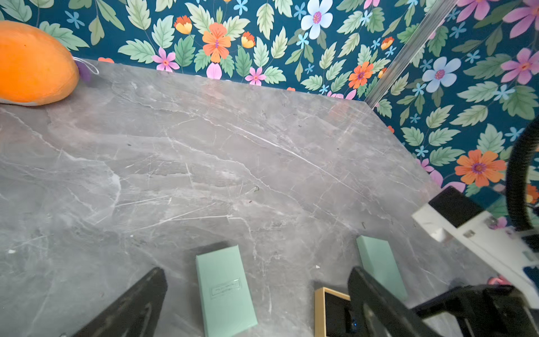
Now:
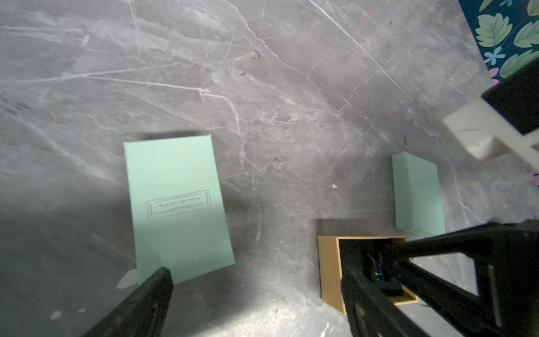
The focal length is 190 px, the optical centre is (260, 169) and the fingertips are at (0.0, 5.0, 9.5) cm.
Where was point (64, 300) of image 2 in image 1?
out of view
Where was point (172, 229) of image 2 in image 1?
[223, 304]
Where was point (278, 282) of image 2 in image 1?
out of view
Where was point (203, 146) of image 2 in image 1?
[234, 252]
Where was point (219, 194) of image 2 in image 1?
[245, 280]
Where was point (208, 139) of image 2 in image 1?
[237, 248]
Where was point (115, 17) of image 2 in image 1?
[183, 184]
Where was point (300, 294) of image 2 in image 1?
out of view
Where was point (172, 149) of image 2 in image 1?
[219, 256]
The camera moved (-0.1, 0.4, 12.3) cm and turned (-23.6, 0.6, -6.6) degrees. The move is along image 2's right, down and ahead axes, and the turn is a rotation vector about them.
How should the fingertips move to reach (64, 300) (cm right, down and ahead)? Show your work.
Match in image 1: out of view, so can't triangulate
Depth by eye ≈ 10.4 cm
Right of the camera ≈ -10.7 cm
Down from the camera ≈ 6.8 cm
From the fingertips = (right, down, depth) - fingertips = (-10.7, 6.8, 10.4) - (0.0, 5.0, 9.5) = (-10.7, 1.8, 0.9) cm
Would closing now pinch that exact spot? no
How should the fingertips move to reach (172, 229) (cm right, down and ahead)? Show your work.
Match in image 1: (223, 304)
Lens distortion: small
Corrected for the turn = (223, 304) rotated by (23.6, -0.6, 6.6) degrees = (218, 205)
Disparity in x = 218 - 172 = 46 px
Pixels from centre = 218 - 260 = -42 px
Depth = (focal length × move right - pixels from centre × move ahead) / disparity = (190 × (-0.1) - (-42) × 12.3) / 46 = (-19 - (-516.6)) / 46 = 497.6 / 46 = 10.8 cm
Right of the camera ≈ -5.0 cm
Down from the camera ≈ 3.2 cm
From the fingertips = (right, down, depth) - fingertips = (-5.0, 3.2, 10.8) - (0.0, 5.0, 9.5) = (-5.0, -1.8, 1.3) cm
Would closing now pinch that exact spot? no
